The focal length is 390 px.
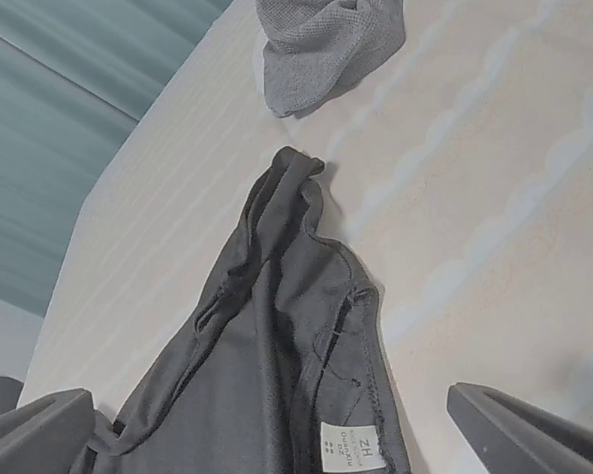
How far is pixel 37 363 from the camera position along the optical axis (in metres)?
0.814

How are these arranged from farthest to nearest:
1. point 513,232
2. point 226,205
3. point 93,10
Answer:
point 93,10, point 226,205, point 513,232

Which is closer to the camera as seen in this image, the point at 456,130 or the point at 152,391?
the point at 456,130

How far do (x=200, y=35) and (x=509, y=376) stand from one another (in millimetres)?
1575

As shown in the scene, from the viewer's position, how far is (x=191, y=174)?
531 mm

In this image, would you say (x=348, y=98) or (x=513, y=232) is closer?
(x=513, y=232)

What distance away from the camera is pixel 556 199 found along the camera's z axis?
15.8cm

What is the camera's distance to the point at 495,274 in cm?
16.7

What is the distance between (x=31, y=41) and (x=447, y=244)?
67.43 inches

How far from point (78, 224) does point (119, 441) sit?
45.18 inches

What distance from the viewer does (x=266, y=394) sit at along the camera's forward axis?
0.681ft

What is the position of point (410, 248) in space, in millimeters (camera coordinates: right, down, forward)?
(62, 7, 209)

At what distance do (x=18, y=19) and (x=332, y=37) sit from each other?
1560mm

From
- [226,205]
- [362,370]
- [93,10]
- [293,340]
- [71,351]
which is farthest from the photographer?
[93,10]

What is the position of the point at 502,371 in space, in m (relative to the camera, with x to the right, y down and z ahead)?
(0.085, 0.056, 0.148)

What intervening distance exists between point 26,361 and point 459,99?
2.679 meters

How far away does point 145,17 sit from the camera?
50.71 inches

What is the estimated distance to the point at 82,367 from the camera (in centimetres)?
52.5

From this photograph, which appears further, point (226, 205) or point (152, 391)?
point (226, 205)

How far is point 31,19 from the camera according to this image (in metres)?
1.168

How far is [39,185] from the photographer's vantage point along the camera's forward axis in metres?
1.657

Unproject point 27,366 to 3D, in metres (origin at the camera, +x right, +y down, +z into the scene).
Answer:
(-1.636, 0.834, 2.023)

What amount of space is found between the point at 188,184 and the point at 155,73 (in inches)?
46.56
